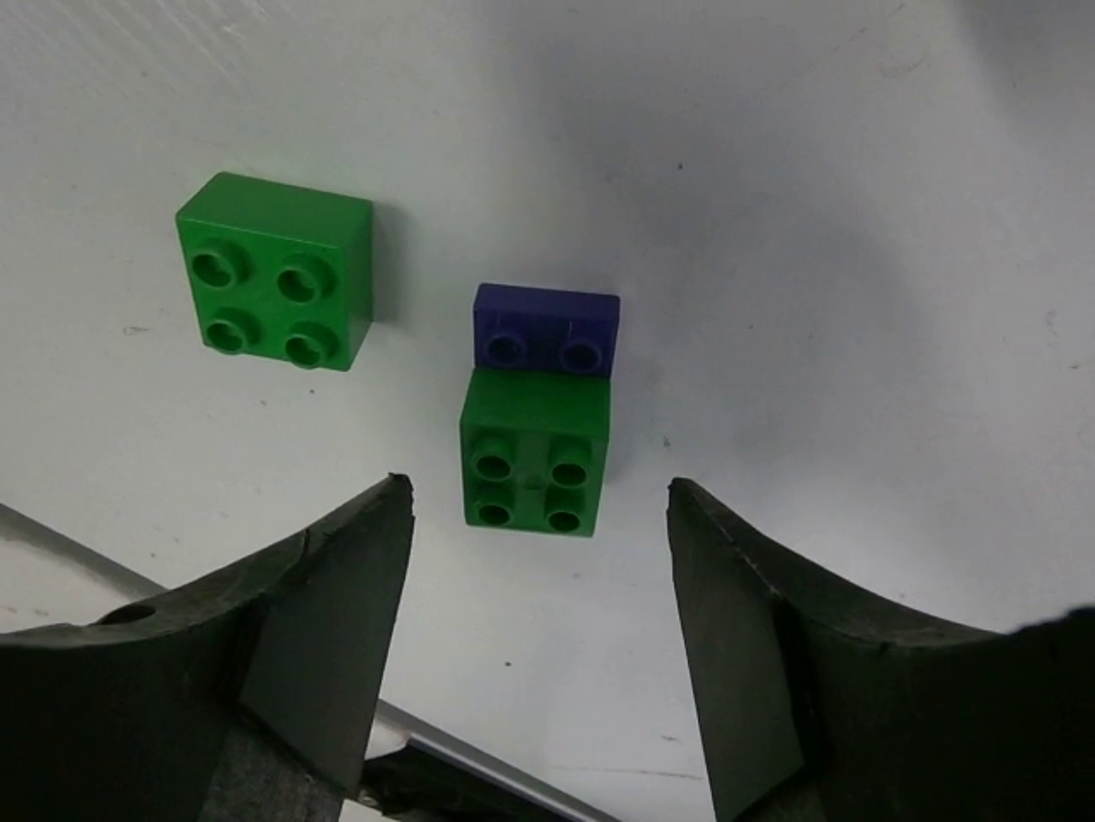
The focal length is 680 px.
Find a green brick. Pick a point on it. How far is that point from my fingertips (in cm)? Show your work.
Where the fingertips would meet: pixel (537, 491), depth ≈ 14.9 cm
Green brick: pixel (534, 427), depth ≈ 14.0 cm
Forward = object depth - fingertip depth = 14.0 - 14.9 = -0.9 cm
Right of the fingertips ≈ 0.0 cm
Down from the fingertips ≈ -1.4 cm
Total distance = √(forward² + right² + down²) = √((-0.9)² + 0.0² + (-1.4)²) = 1.7 cm
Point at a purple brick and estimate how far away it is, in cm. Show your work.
Pixel: (531, 329)
Edges: (474, 323), (614, 337)
Span in the image = √((614 - 474)² + (337 - 323)²) = 141 px
Actual span ≈ 3.0 cm
Depth = focal length · actual span / span in the image = 680 · 3.0 / 141 = 14.5 cm
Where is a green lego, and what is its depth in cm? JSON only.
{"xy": [279, 256], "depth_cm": 12.7}
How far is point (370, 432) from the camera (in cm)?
18.5
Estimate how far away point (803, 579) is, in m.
0.087
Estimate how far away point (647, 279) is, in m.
0.146
